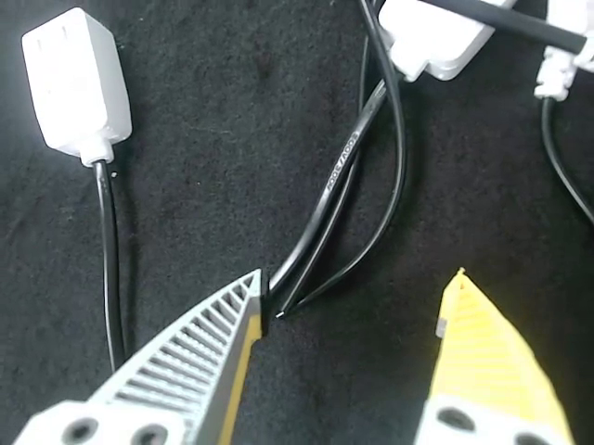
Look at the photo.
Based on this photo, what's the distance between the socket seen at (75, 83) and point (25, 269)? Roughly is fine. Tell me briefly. It comes to 8 centimetres.
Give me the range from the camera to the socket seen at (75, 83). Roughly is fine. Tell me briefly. Roughly 15 centimetres.
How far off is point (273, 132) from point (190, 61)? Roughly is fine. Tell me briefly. The distance is about 4 centimetres.
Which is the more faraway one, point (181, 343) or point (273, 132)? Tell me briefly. The more distant is point (273, 132).
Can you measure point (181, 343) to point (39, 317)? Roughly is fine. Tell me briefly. About 10 centimetres apart.
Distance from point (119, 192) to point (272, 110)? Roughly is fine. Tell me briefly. Around 7 centimetres.
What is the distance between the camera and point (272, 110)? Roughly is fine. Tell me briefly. It's roughly 15 centimetres from the lens.
